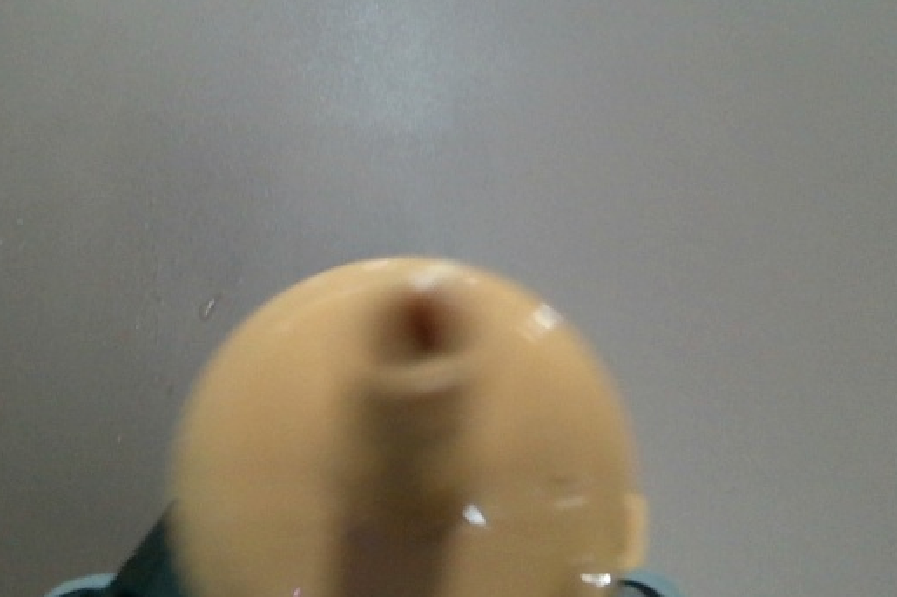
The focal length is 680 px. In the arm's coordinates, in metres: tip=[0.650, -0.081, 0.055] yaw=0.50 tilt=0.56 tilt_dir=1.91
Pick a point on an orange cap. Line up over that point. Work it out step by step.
Orange cap: at (406, 458)
Going straight down, the gripper lands at: (374, 514)
Gap right in the picture ≈ 0.007 m
Gap up in the picture ≈ 0.010 m
Picture right, in the arm's axes = (cos(yaw), sin(yaw)) = (cos(0.50), sin(0.50)) = (0.878, 0.479)
Picture up, in the arm's axes = (-sin(yaw), cos(yaw)) = (-0.479, 0.878)
Move = gap right × picture right + gap up × picture up = 0.007 × (0.878, 0.479) + 0.010 × (-0.479, 0.878) = (0.001, 0.012) m
Target = tip + move = (0.650, -0.081) + (0.001, 0.012) = (0.651, -0.069) m
Distance to move = √(0.001² + 0.012²) = 0.012 m
Lined up before moving (within 0.02 m)? 0.012 < 0.02, so yes
